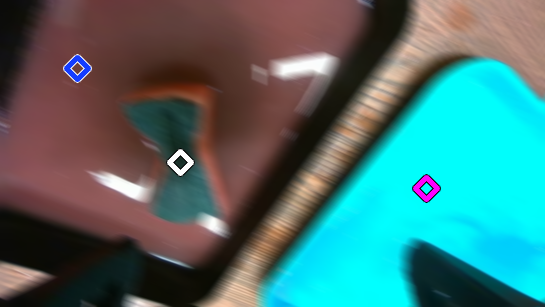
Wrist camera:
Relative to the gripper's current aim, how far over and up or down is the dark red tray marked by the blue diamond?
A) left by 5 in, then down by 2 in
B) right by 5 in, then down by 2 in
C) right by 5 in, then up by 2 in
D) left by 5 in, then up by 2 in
D
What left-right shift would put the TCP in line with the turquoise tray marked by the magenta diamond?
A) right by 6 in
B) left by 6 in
A
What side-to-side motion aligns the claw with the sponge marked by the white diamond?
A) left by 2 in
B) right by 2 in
A
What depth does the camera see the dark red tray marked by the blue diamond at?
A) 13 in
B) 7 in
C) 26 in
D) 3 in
B
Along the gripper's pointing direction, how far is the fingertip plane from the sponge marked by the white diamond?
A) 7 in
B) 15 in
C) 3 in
C
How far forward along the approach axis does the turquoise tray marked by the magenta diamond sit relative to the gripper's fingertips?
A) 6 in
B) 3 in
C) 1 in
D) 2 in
A
